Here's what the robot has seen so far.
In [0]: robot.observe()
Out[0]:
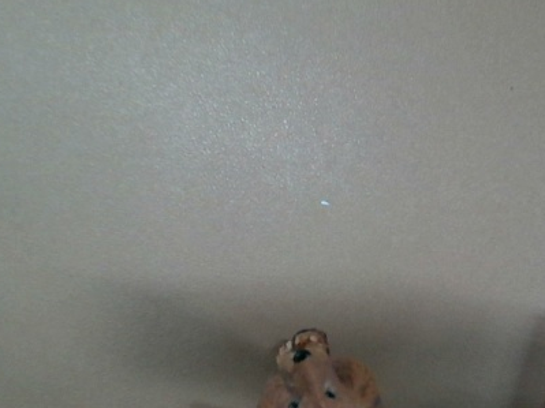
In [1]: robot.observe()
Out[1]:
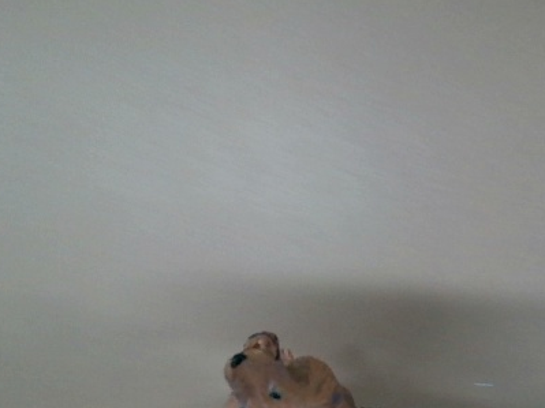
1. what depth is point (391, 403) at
0.241 m
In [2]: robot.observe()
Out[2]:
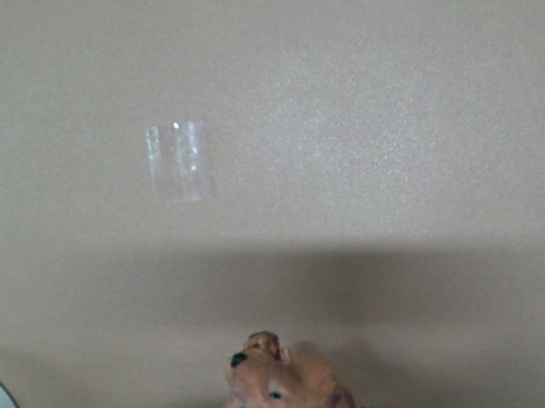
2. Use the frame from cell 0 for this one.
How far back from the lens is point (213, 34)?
0.184 m
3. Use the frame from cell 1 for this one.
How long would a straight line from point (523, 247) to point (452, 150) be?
0.057 m
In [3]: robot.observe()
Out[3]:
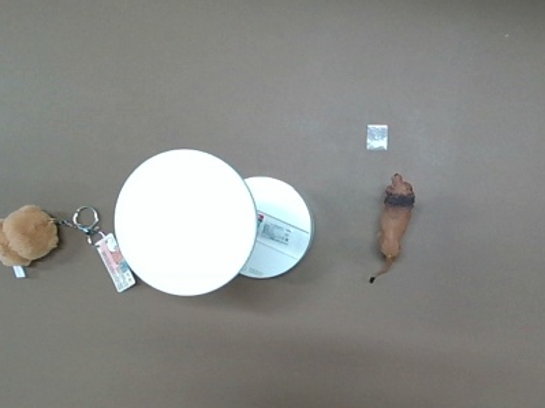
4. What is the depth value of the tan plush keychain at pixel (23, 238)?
0.654 m
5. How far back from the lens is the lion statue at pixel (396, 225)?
0.578 m
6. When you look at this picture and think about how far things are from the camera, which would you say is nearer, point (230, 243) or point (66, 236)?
point (230, 243)
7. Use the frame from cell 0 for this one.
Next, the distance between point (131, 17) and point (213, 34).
0.028 m
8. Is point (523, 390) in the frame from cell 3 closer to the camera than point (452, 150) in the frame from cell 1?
no
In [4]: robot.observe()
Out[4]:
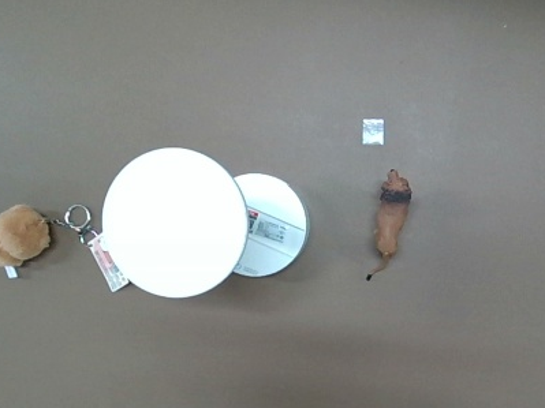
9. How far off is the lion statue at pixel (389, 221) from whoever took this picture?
0.568 m
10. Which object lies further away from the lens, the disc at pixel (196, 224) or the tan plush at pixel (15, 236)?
the tan plush
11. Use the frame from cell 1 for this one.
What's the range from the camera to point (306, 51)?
0.252 m
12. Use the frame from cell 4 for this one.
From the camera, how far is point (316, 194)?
0.627 m
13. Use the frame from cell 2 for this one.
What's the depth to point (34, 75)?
0.211 m
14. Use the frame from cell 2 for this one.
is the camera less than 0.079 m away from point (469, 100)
no
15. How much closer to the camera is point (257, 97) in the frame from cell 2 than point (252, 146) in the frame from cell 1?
0.054 m
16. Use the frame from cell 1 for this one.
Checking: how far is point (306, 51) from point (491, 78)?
0.087 m
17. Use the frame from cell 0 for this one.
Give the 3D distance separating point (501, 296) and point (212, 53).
0.129 m
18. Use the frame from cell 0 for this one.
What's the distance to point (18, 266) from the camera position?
0.188 m
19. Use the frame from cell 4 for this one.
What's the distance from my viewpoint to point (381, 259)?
0.614 m
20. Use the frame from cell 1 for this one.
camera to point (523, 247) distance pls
0.236 m
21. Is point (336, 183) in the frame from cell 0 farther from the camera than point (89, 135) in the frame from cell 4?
no
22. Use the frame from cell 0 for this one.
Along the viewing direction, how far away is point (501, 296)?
0.175 m
